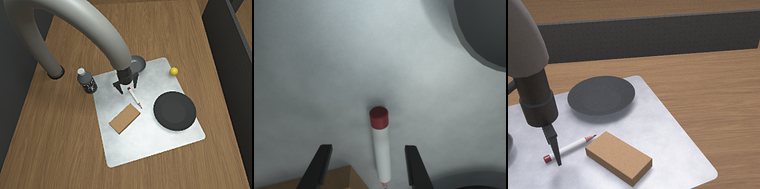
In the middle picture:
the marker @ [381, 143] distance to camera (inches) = 6
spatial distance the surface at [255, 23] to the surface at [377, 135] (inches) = 5
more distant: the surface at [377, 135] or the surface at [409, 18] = surface at [377, 135]
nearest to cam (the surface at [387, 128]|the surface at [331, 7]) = surface at [331, 7]
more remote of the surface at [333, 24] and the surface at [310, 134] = surface at [310, 134]
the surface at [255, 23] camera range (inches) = 4
